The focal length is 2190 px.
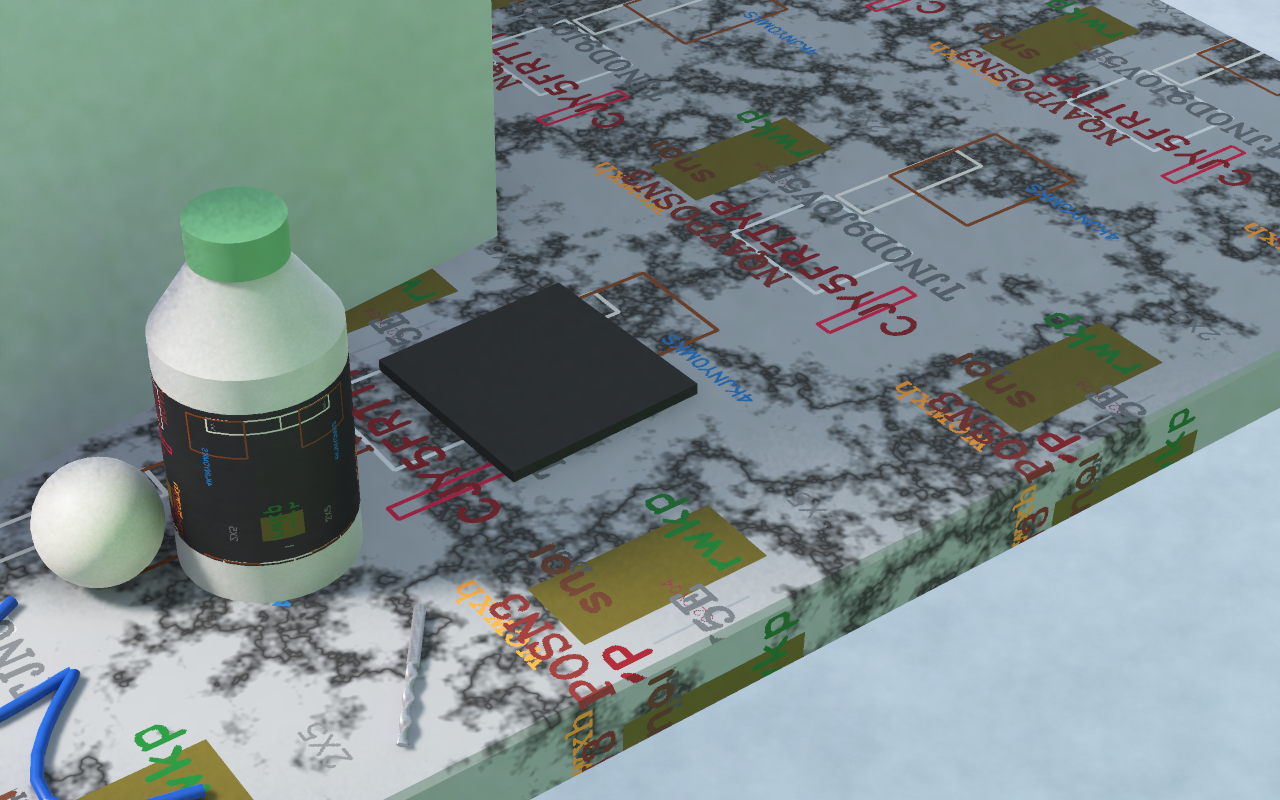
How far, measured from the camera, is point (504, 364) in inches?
29.89

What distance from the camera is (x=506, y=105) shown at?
0.91 metres

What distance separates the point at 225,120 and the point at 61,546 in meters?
0.15

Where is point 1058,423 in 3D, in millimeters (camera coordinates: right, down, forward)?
(143, 8, 745)

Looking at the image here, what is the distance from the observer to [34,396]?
2.311 ft

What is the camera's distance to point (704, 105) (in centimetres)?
91.6

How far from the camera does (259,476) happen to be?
0.64 meters

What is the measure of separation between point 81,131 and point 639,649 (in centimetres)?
23.3

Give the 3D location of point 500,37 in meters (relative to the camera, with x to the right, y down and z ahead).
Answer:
(-0.061, -0.159, 0.961)

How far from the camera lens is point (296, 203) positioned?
0.75m

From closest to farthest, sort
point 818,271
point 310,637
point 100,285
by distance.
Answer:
point 310,637 → point 100,285 → point 818,271

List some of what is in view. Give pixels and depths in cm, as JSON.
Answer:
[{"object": "ball", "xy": [97, 522], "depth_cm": 64.5}]

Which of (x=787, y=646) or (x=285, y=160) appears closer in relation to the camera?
(x=787, y=646)

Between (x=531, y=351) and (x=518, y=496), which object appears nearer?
(x=518, y=496)

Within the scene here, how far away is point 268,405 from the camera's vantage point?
24.52 inches

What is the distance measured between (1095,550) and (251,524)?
1501mm

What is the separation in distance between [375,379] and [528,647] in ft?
0.48

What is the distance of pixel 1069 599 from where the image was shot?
1.99m
